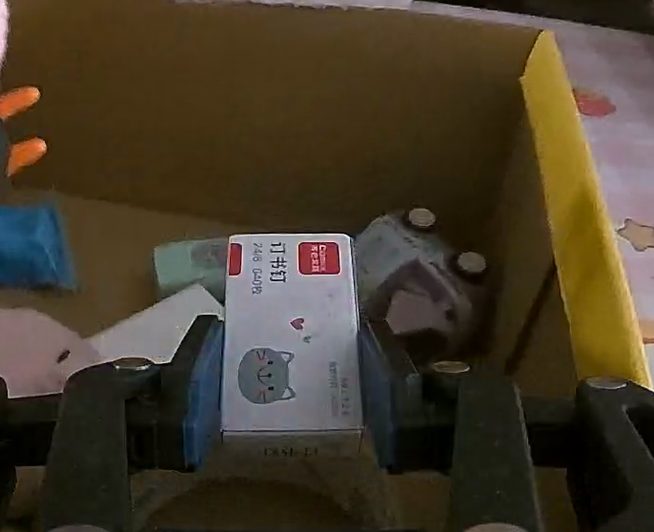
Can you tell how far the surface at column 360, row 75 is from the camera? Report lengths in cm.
About 26.4 cm
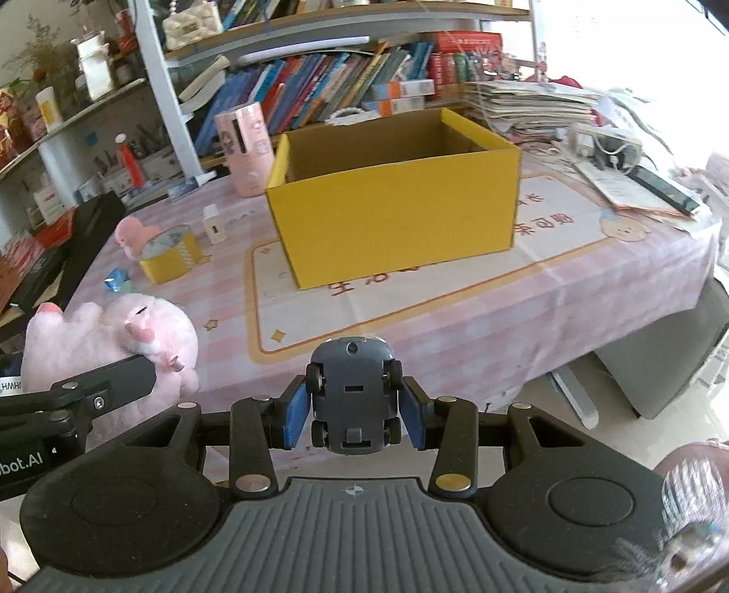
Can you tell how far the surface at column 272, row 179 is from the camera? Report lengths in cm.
About 29.7 cm
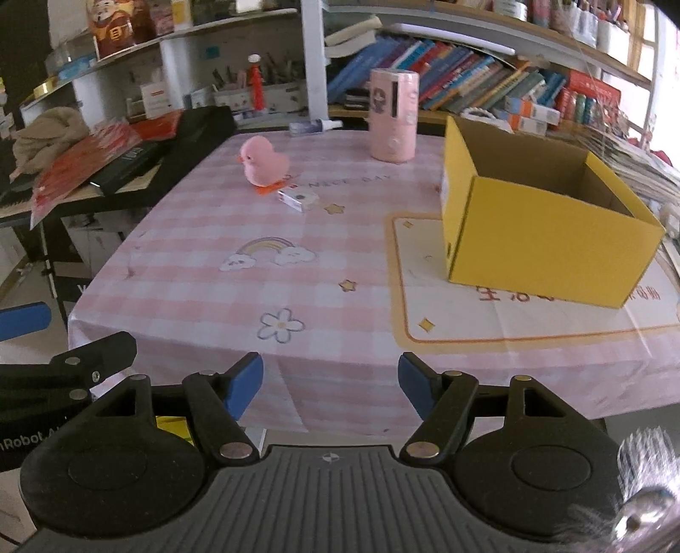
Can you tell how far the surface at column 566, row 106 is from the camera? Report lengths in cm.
About 57.7 cm
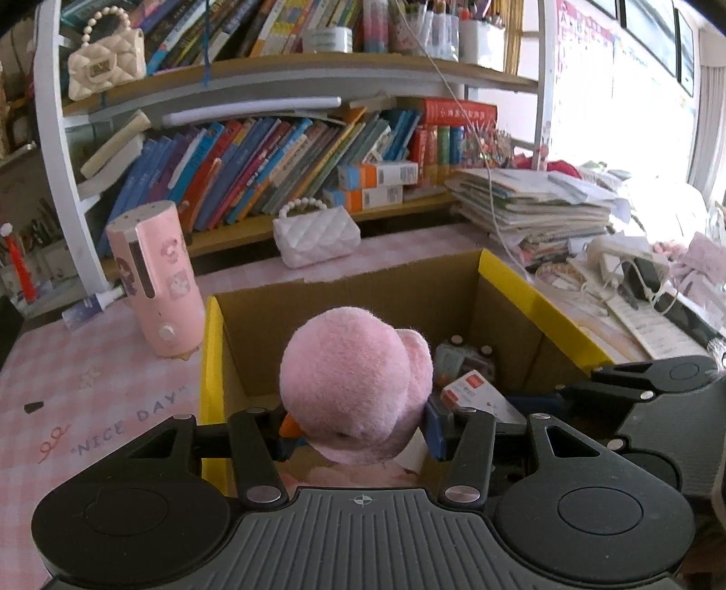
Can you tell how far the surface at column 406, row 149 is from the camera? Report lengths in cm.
About 62.9 cm
